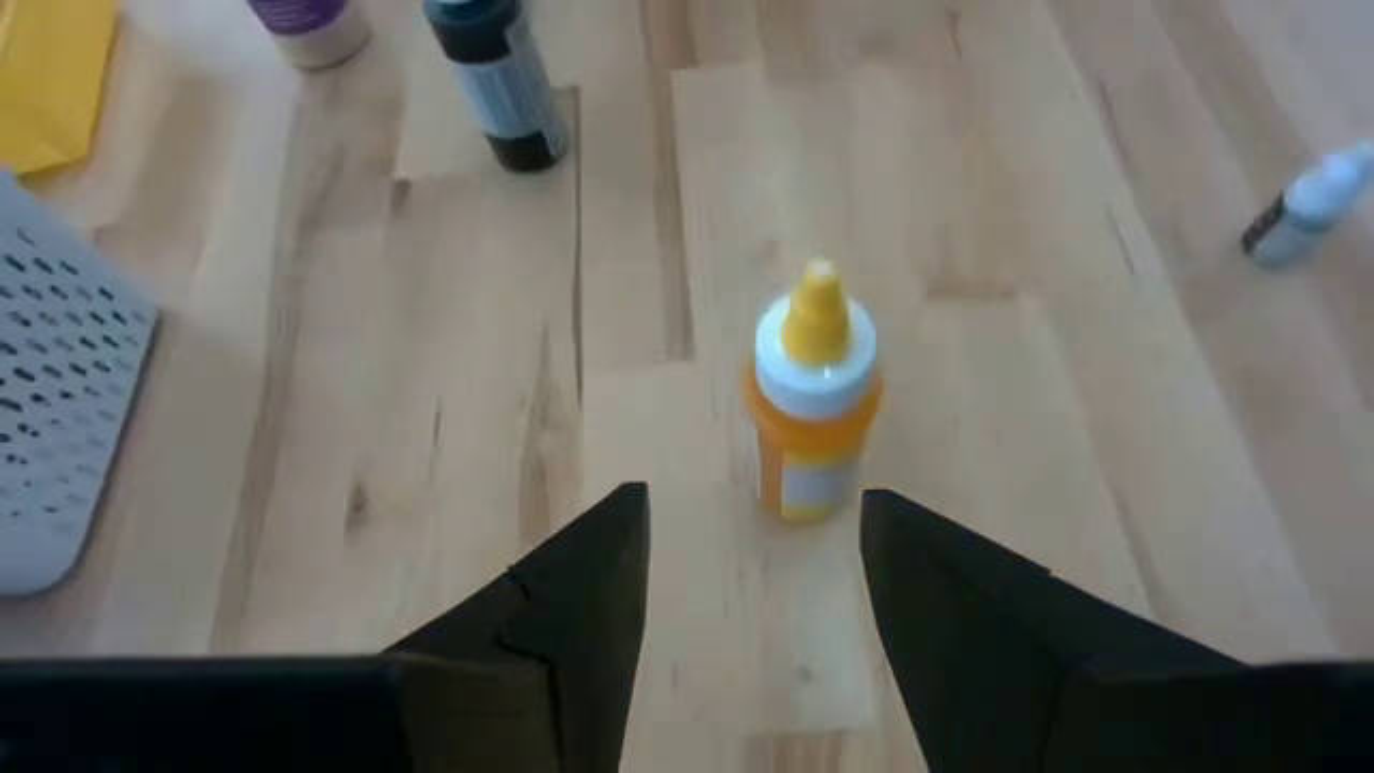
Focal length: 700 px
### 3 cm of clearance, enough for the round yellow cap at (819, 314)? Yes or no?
Yes

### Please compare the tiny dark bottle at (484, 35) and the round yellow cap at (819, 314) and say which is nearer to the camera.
The round yellow cap

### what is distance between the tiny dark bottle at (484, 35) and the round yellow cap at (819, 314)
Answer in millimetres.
About 187 mm

